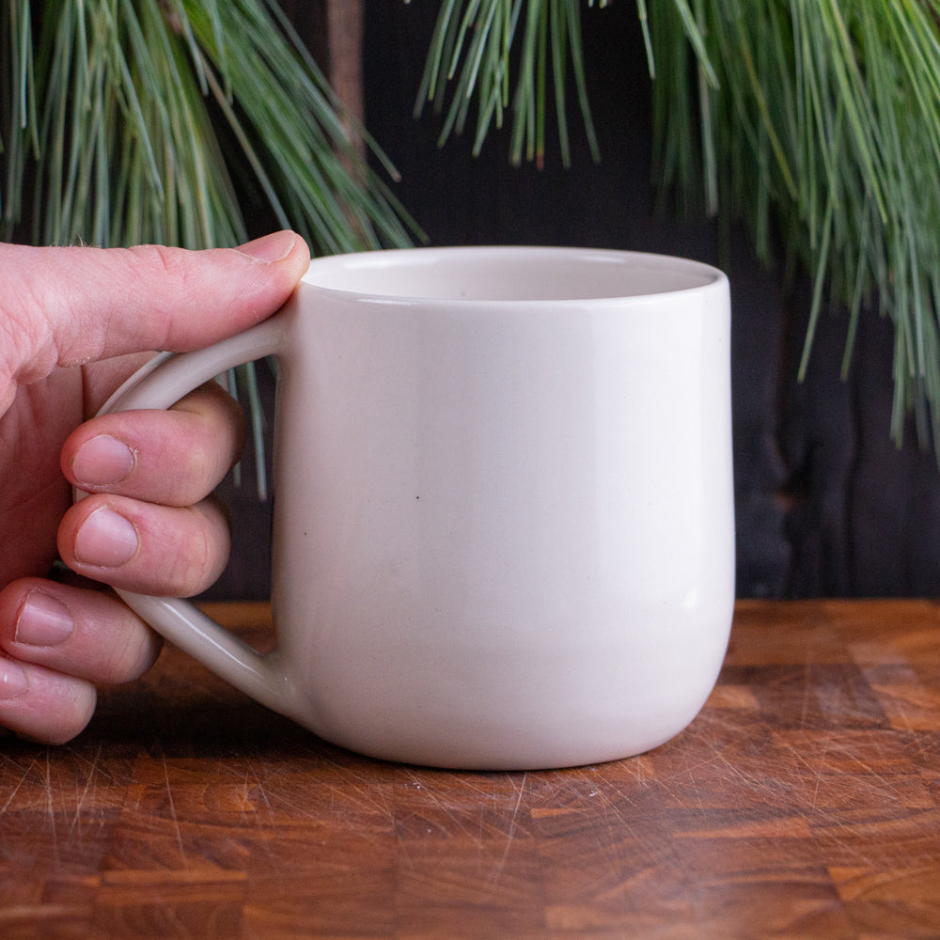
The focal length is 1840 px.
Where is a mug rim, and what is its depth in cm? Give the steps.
Pixel: (511, 256)
Edge pixels: (305, 274), (726, 274)
Apparent span = 726 - 305 = 421 px
Physical span ≈ 8.5 cm
Distance = focal length · physical span / apparent span = 1840 · 8.5 / 421 = 37.1 cm
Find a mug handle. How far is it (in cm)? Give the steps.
Pixel: (177, 609)
Edge pixels: (188, 352), (222, 677)
Apparent span = √((222 - 188)² + (677 - 352)²) = 327 px
Physical span ≈ 6.1 cm
Distance = focal length · physical span / apparent span = 1840 · 6.1 / 327 = 34.3 cm
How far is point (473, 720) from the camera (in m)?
0.33
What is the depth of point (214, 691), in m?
0.39
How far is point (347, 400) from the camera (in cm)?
32.9
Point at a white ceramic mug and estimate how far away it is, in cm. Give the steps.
Pixel: (486, 502)
Edge pixels: (350, 746), (627, 253)
Apparent span = √((627 - 350)² + (746 - 253)²) = 565 px
Physical span ≈ 10.2 cm
Distance = focal length · physical span / apparent span = 1840 · 10.2 / 565 = 33.2 cm
